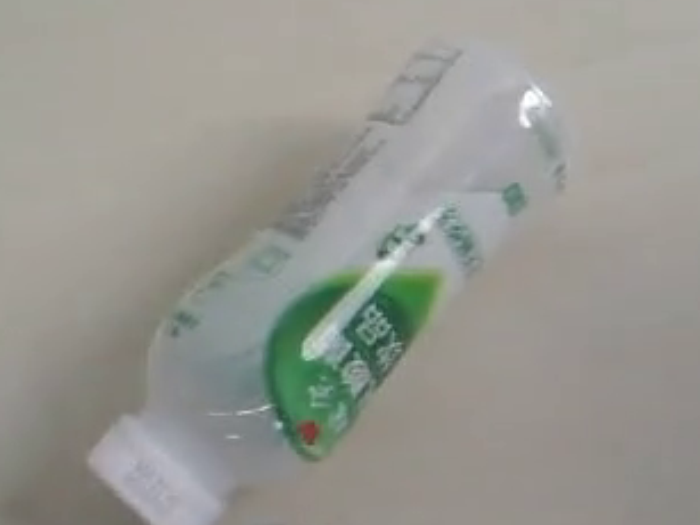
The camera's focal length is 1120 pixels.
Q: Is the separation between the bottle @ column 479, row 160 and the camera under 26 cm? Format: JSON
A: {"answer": false}
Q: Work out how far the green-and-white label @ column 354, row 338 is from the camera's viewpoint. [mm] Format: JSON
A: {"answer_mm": 317}
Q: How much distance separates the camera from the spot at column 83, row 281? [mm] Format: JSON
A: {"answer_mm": 390}
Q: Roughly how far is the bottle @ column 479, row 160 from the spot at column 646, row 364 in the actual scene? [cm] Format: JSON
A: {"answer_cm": 8.8}
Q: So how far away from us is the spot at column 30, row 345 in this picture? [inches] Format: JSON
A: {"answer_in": 15.0}
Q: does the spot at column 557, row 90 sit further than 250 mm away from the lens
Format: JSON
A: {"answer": true}
